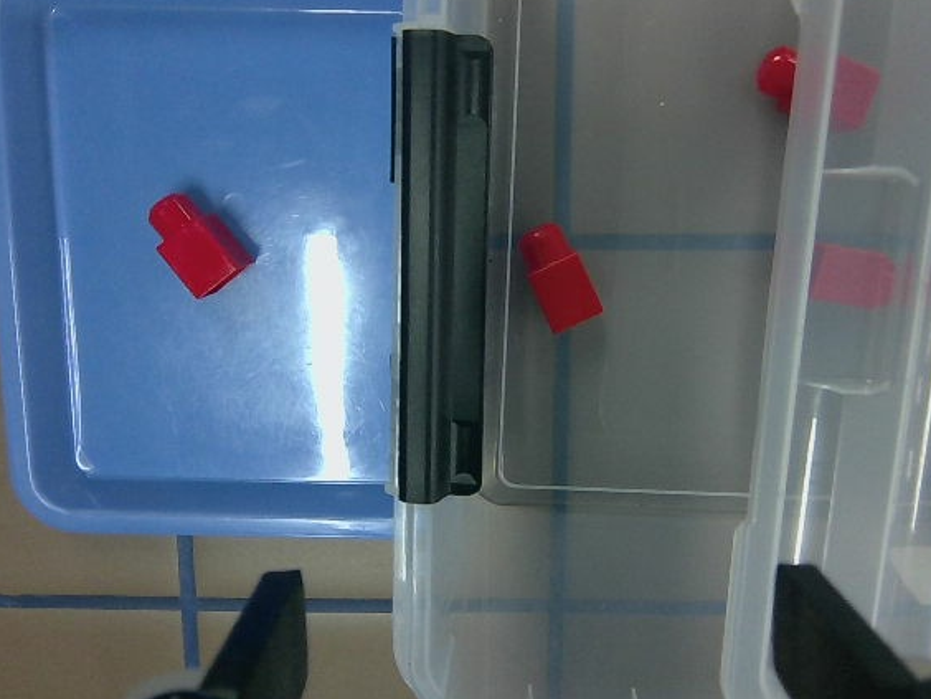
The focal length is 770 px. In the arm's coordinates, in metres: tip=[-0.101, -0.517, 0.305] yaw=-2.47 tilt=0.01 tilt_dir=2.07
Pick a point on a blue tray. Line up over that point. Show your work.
Blue tray: at (215, 75)
Spot straight below the gripper: (500, 340)
Offset right in the picture ≈ -0.161 m
Offset up in the picture ≈ 0.160 m
Picture right, in the arm's axes = (cos(yaw), sin(yaw)) = (cos(-2.47), sin(-2.47)) = (-0.783, -0.622)
Picture up, in the arm's axes = (-sin(yaw), cos(yaw)) = (0.622, -0.783)
Move = offset right × picture right + offset up × picture up = -0.161 × (-0.783, -0.622) + 0.160 × (0.622, -0.783) = (0.226, -0.025) m
Target = tip + move = (-0.101, -0.517) + (0.226, -0.025) = (0.125, -0.542) m
Length of the move = √(0.226² + (-0.025)²) = 0.227 m
Lined up before moving (within 0.02 m)? 0.227 ≥ 0.02, so no
